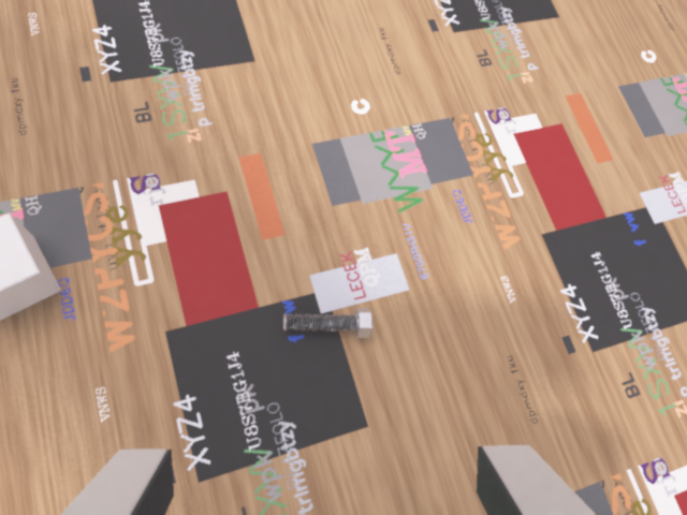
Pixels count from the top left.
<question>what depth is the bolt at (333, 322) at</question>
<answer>Around 24.3 cm</answer>
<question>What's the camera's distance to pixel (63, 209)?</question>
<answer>Around 24.3 cm</answer>
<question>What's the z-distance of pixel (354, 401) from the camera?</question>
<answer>Around 24.3 cm</answer>
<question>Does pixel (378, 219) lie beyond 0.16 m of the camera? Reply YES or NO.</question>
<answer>YES</answer>
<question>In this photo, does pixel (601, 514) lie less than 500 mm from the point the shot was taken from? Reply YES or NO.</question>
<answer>YES</answer>
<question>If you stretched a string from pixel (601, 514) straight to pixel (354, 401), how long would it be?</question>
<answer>Around 12.6 cm</answer>
